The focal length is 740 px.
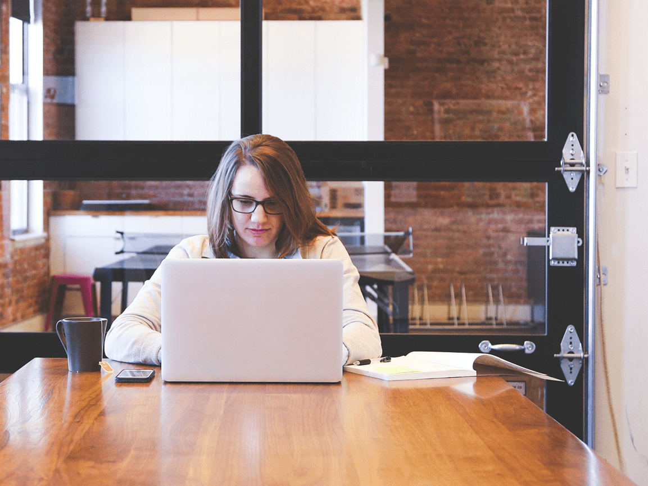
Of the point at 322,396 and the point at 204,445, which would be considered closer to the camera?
the point at 204,445

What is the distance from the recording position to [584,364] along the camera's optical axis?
99.6 inches

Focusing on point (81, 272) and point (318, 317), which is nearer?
point (318, 317)

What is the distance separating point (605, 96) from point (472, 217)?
1.91 ft

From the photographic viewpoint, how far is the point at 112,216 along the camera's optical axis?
2557 millimetres

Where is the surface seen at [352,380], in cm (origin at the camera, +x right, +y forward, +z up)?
(5, 144, -27)

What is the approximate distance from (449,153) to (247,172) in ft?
2.74

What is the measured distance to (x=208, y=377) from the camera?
4.52 feet

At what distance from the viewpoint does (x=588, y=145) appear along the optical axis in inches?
98.1

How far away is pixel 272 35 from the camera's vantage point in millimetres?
2567

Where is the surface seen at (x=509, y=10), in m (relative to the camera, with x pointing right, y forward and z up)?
(0.61, 2.48, 0.77)

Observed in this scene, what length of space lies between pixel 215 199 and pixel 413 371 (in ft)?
2.72

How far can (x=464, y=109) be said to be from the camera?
8.53 feet

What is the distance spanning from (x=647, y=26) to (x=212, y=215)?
1510 millimetres

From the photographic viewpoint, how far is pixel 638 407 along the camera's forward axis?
244 centimetres

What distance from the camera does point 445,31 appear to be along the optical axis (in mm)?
2629

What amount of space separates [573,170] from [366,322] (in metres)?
1.12

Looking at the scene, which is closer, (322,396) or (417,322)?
(322,396)

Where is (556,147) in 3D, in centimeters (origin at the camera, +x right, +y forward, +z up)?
(78, 250, 32)

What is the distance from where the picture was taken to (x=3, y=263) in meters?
2.59

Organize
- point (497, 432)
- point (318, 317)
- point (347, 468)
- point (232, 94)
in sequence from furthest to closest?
point (232, 94) > point (318, 317) > point (497, 432) > point (347, 468)

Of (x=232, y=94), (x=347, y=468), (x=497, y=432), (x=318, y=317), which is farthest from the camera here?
(x=232, y=94)

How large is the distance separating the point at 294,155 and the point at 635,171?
115cm
